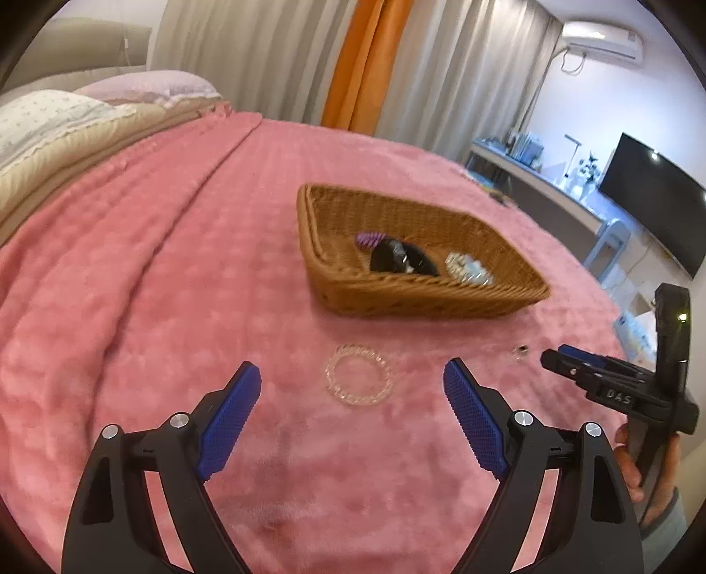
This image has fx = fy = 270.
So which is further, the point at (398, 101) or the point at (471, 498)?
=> the point at (398, 101)
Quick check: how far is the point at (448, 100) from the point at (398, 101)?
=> ~421 mm
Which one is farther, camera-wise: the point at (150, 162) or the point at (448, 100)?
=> the point at (448, 100)
